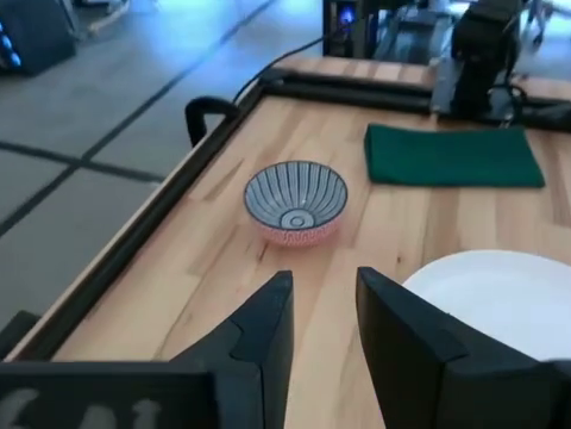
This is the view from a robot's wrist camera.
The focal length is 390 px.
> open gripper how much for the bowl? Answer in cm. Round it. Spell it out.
Eleven centimetres.
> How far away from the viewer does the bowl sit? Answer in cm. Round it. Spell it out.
Forty-nine centimetres.
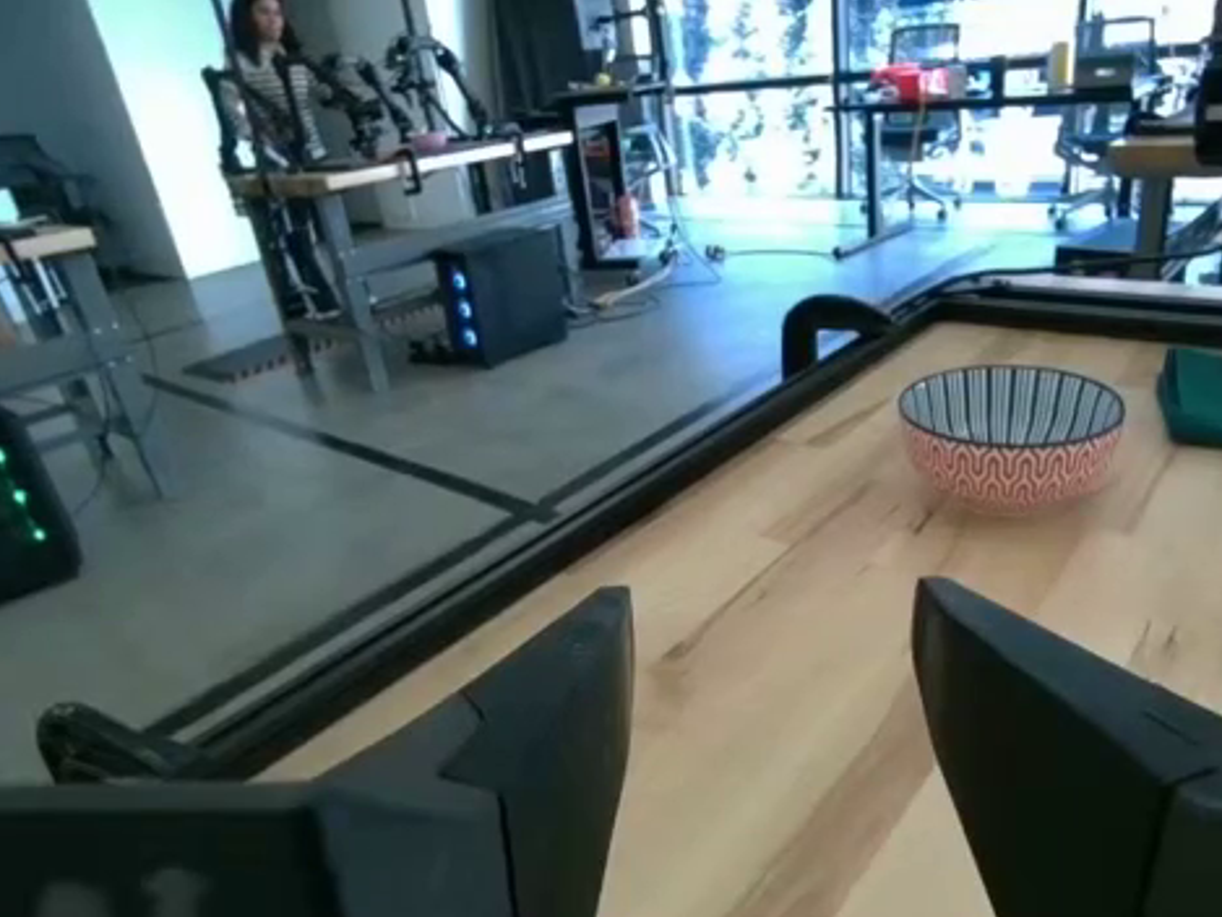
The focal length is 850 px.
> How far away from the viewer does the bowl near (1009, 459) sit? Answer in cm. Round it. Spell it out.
Forty-four centimetres.
